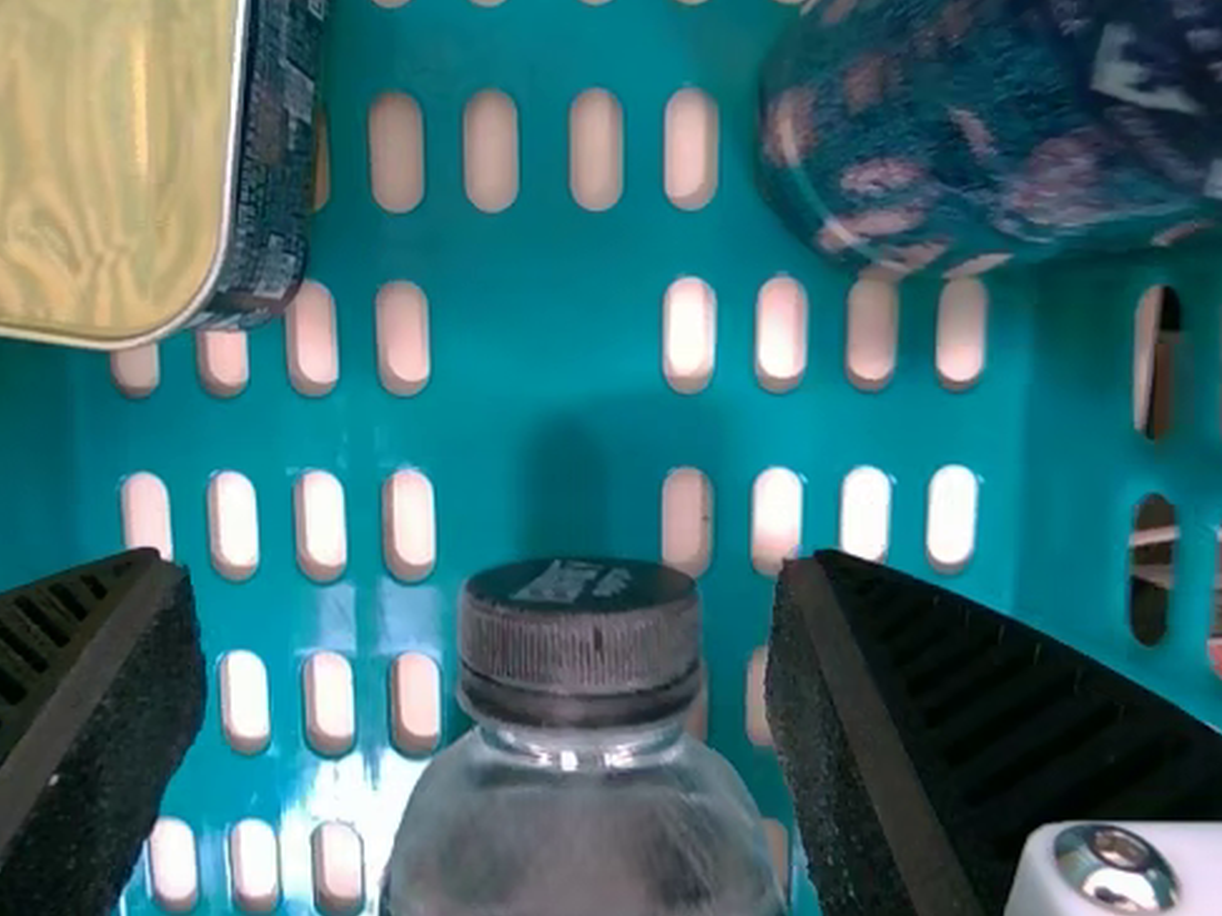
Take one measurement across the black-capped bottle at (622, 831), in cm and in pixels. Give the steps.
True size ~ 5.9 cm
Edges: (397, 831), (764, 831)
Apparent size = 764 - 397 = 367 px
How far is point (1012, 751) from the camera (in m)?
0.084
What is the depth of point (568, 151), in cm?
18.6
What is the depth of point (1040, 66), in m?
0.090
